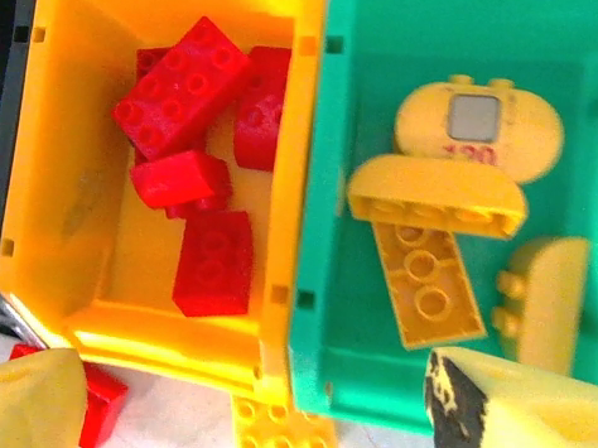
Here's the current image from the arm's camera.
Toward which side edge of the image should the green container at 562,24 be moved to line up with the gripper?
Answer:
Left.
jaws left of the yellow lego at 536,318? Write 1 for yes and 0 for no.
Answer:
1
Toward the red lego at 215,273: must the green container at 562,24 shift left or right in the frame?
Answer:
Left.
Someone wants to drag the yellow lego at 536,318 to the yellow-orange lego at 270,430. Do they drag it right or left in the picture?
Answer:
Left.
